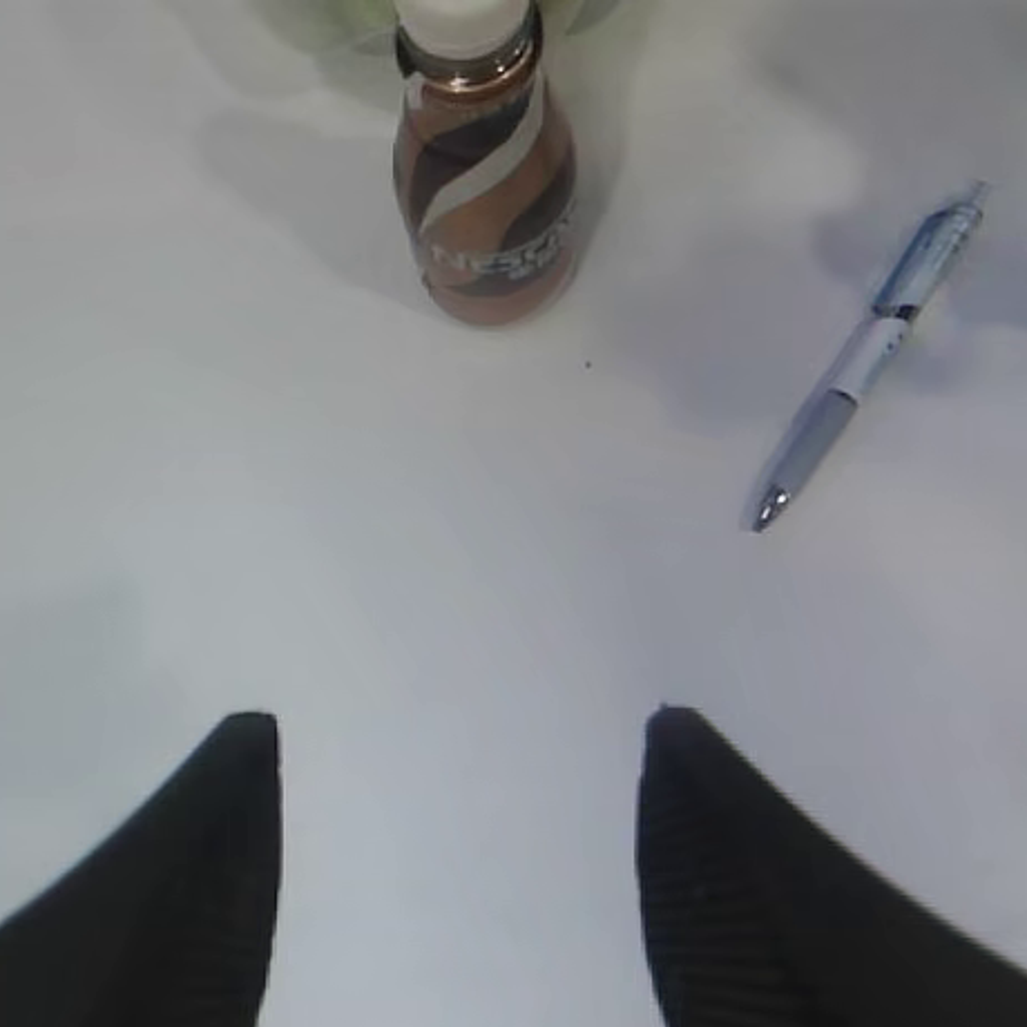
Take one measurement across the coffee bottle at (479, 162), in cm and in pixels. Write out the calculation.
Actual size ~ 5.5 cm
Endpoints: (394, 162), (577, 162)
Size in pixels = 577 - 394 = 183 px
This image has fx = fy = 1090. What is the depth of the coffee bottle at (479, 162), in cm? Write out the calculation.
Distance from the camera = focal length * actual size / size in pixels = 1090 * 5.5 / 183 = 32.8 cm
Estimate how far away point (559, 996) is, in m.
0.354
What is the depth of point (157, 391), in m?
0.413
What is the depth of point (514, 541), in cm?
38.6
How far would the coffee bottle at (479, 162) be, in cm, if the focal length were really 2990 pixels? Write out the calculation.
Distance from the camera = focal length * actual size / size in pixels = 2990 * 5.5 / 183 = 89.9 cm
